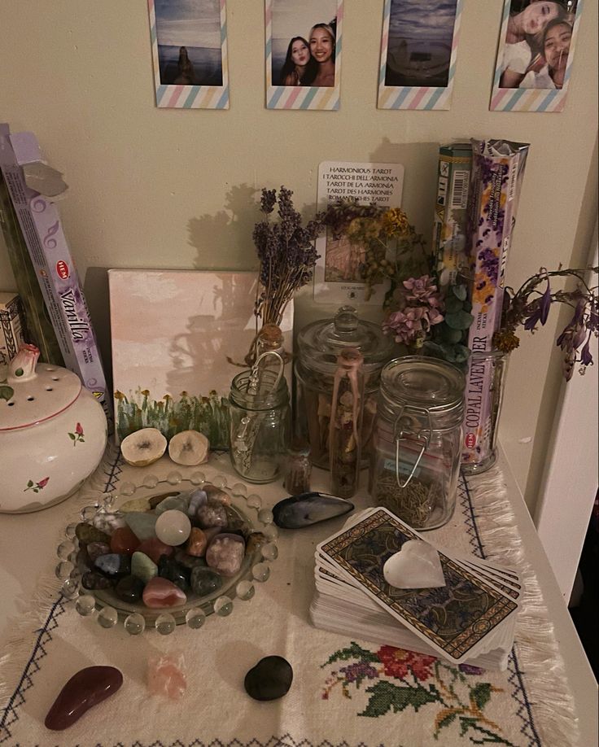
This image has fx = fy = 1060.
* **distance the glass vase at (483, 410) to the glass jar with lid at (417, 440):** 84 millimetres
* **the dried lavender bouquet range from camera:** 738 millimetres
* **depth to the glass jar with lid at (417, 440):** 706 millimetres
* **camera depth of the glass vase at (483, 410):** 767 millimetres
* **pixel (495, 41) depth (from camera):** 707 millimetres
